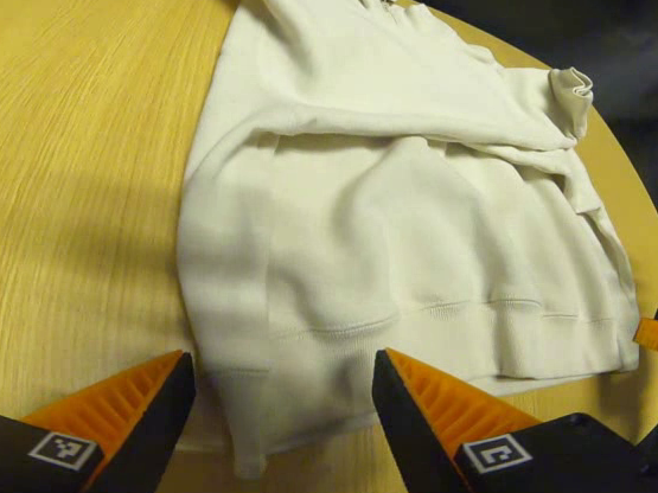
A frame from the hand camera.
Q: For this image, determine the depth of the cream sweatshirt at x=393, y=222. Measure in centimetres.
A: 19.5 centimetres
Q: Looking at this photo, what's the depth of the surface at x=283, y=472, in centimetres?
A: 13.3 centimetres
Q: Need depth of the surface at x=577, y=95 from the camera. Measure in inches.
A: 11.5 inches
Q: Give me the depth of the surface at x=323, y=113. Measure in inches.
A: 7.8 inches
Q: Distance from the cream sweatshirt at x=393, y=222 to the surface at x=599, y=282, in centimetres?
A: 17.9 centimetres
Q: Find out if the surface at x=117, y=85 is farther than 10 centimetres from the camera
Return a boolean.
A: true
